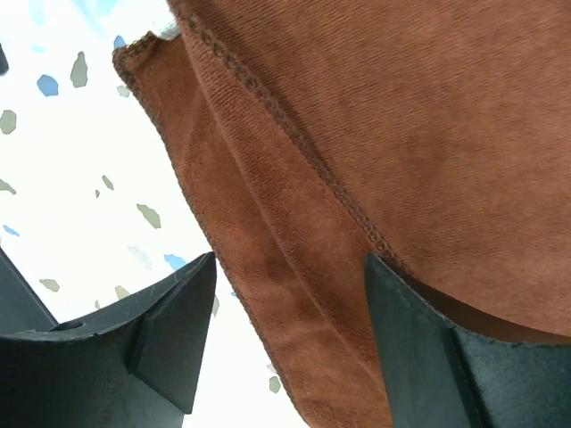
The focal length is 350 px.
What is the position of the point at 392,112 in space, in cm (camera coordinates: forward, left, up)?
(13.2, -3.7, 4.0)

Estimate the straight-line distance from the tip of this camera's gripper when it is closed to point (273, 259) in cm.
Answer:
2.7

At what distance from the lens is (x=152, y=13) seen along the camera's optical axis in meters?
0.156

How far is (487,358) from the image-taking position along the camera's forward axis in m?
0.055

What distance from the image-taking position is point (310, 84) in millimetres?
137

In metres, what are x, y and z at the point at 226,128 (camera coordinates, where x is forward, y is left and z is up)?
(0.143, 0.027, 0.037)

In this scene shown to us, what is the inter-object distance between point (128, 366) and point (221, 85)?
0.107 meters

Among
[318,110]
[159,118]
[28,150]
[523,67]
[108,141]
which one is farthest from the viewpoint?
[28,150]

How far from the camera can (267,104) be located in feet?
0.456

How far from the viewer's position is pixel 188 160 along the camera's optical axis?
0.167 meters

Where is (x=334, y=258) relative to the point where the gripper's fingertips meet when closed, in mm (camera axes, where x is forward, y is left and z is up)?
(6, -20, 1)

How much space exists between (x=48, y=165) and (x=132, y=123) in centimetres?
7.5

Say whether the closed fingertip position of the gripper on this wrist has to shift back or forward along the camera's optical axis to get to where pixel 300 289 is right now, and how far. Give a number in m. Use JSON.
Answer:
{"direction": "forward", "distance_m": 0.025}

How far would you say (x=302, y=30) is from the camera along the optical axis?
5.17 inches

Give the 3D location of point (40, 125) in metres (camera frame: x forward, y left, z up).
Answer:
(0.202, 0.147, 0.055)

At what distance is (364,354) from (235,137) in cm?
11.5

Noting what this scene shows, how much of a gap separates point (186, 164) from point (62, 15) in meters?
0.098

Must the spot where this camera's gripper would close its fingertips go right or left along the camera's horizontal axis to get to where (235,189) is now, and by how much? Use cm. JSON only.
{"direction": "left", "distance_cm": 2.6}

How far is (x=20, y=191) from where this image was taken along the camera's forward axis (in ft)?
0.748

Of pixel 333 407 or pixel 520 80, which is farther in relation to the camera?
pixel 333 407

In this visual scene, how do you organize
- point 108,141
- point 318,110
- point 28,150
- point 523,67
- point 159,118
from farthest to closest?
point 28,150 > point 108,141 > point 159,118 > point 318,110 > point 523,67

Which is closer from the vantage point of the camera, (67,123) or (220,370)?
(67,123)

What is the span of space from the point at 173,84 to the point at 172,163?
0.123 ft

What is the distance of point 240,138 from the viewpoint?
0.469 feet

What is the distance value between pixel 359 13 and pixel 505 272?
0.112 metres

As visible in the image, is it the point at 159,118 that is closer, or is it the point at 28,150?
the point at 159,118

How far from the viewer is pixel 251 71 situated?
0.457 ft
